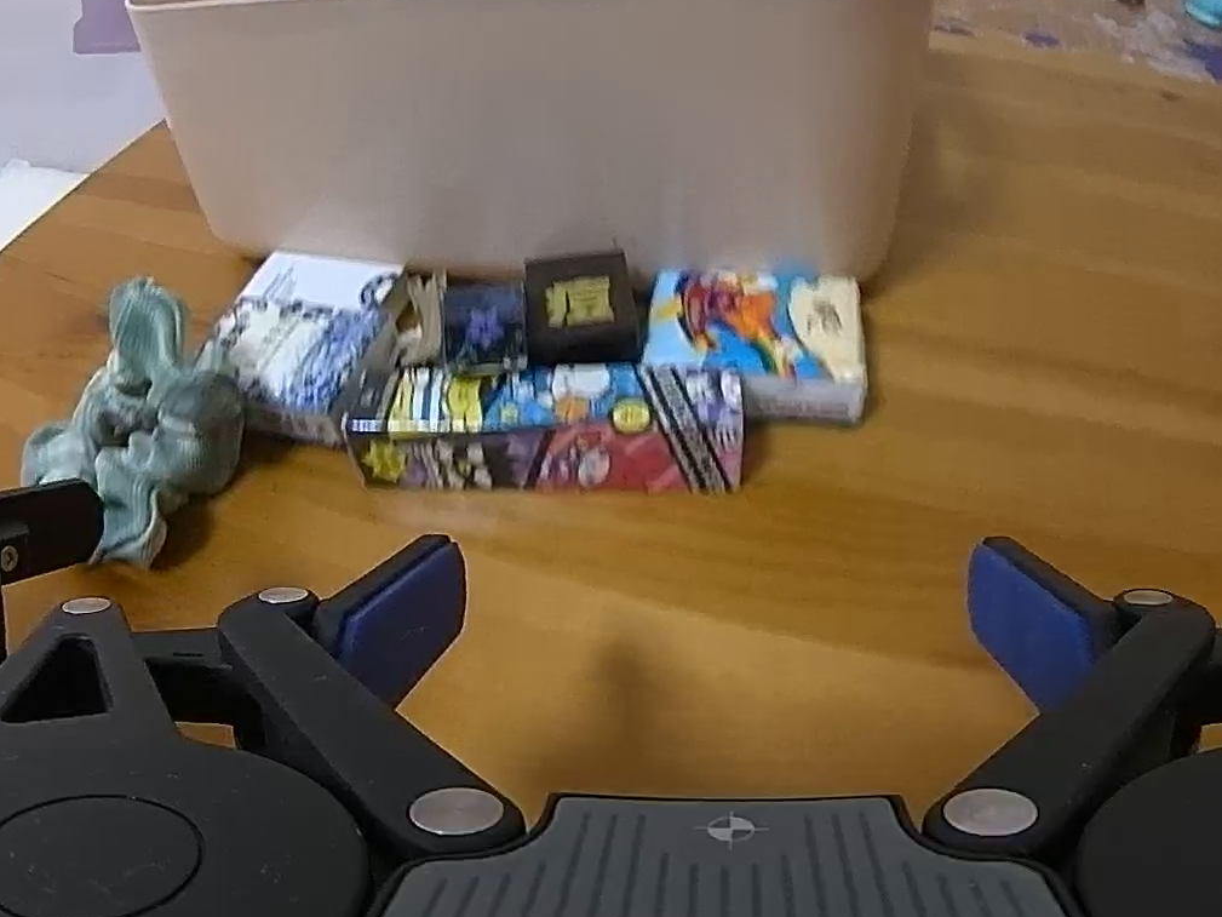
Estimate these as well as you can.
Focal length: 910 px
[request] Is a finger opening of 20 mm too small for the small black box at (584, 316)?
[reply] yes
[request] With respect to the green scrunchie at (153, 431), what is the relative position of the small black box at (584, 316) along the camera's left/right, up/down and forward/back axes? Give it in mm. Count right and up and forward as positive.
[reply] 139, 35, 14
